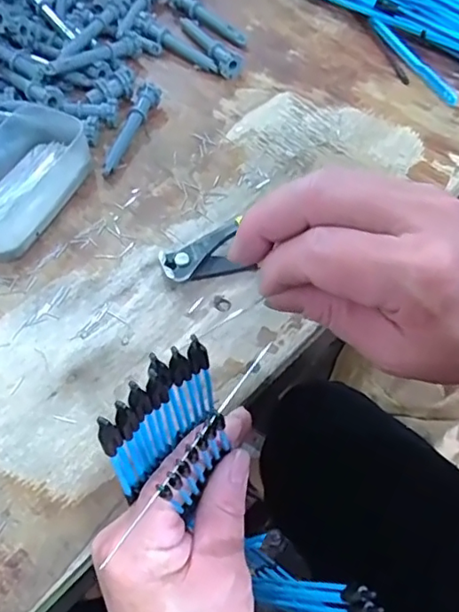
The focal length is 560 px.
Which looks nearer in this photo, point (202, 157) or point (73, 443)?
point (73, 443)

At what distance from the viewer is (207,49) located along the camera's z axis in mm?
527

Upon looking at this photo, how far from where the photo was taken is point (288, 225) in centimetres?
20.1

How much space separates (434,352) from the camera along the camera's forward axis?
19.8cm

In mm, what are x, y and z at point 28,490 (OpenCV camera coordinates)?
(-113, 104, 309)

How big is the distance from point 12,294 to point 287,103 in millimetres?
278

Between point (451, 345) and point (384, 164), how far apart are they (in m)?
0.286

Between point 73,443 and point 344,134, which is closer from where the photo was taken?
point 73,443

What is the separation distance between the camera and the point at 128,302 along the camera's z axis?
1.253 ft

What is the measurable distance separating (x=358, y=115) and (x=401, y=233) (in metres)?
0.324

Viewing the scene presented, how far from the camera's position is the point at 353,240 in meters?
0.188

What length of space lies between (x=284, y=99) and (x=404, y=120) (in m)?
0.101

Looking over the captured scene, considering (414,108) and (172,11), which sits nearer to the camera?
(414,108)

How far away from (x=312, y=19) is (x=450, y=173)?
0.774 feet

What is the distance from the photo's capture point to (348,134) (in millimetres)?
466

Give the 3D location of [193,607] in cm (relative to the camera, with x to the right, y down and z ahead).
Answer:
(-1.4, 11.5, 20.9)

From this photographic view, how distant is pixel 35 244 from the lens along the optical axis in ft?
1.339

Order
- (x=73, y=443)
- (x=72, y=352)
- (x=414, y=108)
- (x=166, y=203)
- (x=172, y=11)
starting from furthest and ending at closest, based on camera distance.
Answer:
(x=172, y=11) > (x=414, y=108) > (x=166, y=203) > (x=72, y=352) > (x=73, y=443)

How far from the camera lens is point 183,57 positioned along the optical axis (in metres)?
0.531

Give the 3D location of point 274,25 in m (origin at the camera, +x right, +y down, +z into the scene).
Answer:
(0.043, -0.271, 0.564)

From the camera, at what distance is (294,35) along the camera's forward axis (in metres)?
0.553

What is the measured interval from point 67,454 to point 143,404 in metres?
0.139

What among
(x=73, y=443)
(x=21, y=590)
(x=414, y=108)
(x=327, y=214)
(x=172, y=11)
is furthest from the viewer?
(x=172, y=11)
